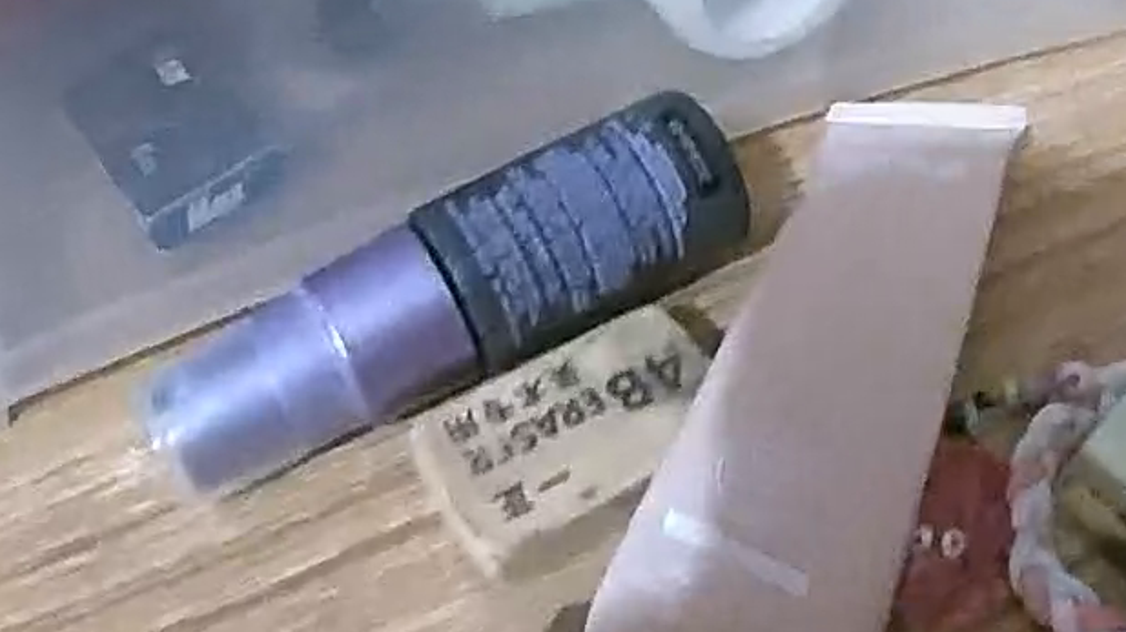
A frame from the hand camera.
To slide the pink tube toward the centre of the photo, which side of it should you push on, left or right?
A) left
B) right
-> B)
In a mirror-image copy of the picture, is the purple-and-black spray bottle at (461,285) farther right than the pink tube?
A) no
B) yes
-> B)
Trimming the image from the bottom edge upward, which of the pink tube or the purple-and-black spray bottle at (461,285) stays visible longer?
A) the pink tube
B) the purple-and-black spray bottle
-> B)
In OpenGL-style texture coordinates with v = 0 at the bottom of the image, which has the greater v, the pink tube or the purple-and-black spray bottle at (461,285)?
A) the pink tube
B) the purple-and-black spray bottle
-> B)
